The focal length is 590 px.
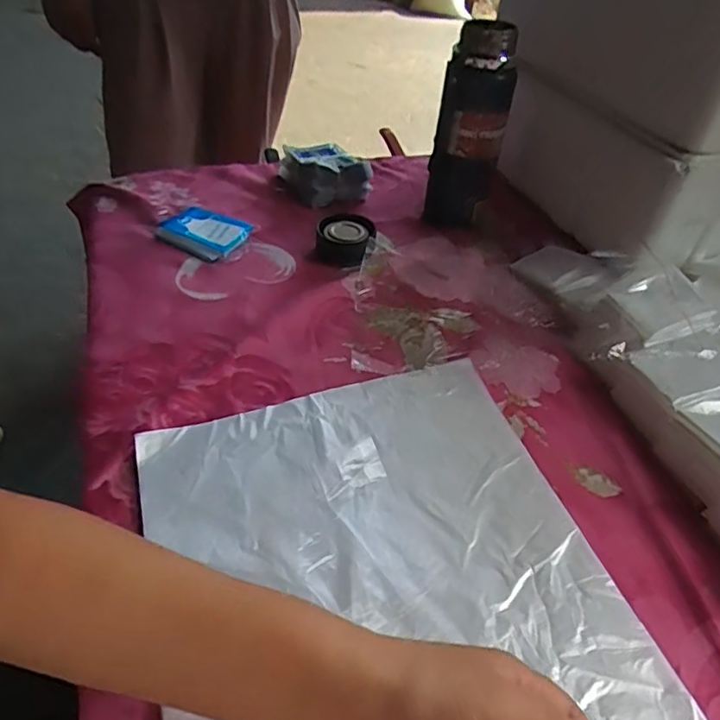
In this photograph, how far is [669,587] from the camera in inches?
16.50

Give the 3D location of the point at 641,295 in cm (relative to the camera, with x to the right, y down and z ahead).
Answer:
(27.1, -6.2, 56.9)

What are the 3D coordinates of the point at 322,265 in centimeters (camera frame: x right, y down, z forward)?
(-4.1, -10.2, 64.0)

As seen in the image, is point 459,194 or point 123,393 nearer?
point 123,393

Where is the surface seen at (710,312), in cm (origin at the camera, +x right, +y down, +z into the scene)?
(32.5, -4.4, 55.0)

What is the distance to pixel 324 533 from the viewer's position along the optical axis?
417 mm

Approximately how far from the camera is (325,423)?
490 mm

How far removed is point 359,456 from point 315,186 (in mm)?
377

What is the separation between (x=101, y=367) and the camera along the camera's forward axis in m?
0.526

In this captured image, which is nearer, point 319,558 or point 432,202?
point 319,558

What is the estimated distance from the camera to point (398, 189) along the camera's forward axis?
2.561 ft

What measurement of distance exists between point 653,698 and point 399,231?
0.529m

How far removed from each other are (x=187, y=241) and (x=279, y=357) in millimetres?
202

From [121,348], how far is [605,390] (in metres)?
0.444

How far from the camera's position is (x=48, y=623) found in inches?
10.45

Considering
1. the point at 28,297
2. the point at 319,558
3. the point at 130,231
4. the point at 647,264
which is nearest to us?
the point at 319,558

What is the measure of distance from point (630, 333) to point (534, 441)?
14.3cm

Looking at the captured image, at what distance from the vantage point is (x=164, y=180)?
73.5 cm

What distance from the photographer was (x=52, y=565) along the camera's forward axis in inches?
10.43

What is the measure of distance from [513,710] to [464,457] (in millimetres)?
251

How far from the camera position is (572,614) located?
0.394 m

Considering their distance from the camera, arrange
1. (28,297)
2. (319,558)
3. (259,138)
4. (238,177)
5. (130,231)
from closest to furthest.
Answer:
(319,558) < (130,231) < (238,177) < (259,138) < (28,297)

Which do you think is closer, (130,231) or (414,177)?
(130,231)
